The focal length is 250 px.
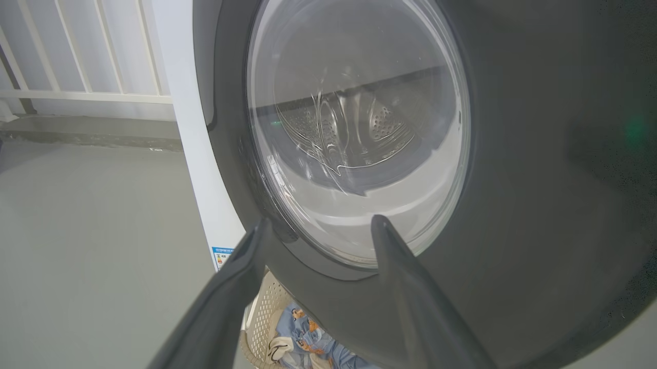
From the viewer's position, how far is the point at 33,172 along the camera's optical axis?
992 millimetres

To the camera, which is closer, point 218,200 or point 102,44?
point 218,200

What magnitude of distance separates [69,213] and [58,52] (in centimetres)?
78.0

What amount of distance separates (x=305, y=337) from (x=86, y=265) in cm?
61.6

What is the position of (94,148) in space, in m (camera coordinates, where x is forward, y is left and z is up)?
(1.216, 1.109, 0.150)

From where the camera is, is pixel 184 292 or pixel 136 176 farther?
pixel 136 176

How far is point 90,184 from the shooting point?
956mm

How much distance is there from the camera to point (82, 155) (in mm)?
1149

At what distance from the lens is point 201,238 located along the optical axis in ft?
2.486

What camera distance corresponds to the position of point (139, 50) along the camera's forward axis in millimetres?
1081

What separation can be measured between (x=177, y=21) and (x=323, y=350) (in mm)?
568

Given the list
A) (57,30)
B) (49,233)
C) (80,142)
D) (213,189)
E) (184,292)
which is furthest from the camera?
(80,142)

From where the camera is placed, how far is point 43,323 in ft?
1.682

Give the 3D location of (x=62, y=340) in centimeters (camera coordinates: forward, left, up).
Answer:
(49.0, 52.5, -32.3)

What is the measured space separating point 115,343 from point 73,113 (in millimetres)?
1333

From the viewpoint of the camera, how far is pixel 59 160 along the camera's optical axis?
43.24 inches

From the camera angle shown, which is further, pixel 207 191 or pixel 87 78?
pixel 87 78

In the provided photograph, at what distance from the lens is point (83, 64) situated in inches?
42.96

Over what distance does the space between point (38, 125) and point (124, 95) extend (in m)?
0.485

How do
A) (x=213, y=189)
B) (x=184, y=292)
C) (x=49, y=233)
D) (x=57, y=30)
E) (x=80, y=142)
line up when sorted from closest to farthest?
(x=213, y=189) → (x=184, y=292) → (x=49, y=233) → (x=57, y=30) → (x=80, y=142)

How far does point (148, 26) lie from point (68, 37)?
359mm

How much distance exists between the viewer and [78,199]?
0.873 metres

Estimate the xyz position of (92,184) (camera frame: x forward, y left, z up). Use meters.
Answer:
(0.957, 0.878, -0.019)
